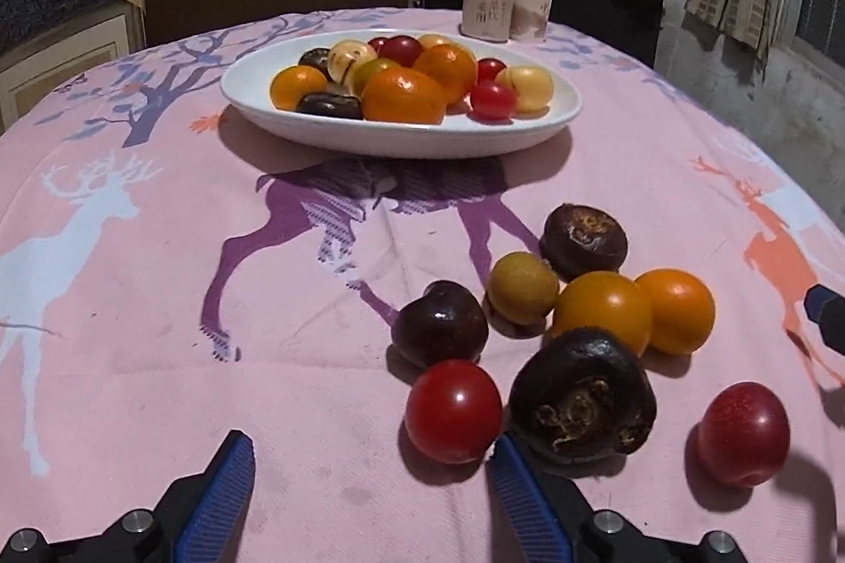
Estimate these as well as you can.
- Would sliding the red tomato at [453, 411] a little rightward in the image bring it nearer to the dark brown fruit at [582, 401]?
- Yes
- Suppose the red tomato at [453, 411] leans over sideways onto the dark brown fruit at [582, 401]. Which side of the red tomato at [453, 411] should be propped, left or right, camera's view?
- Right
